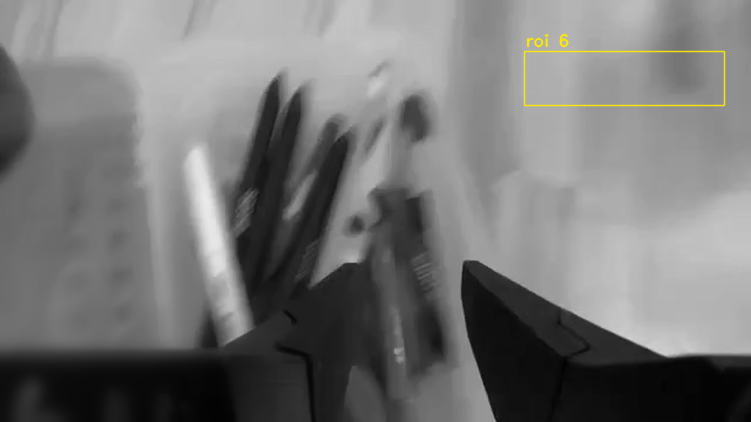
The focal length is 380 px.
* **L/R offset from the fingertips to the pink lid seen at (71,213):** Left 5.9 inches
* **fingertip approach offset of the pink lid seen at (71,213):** 2.6 inches
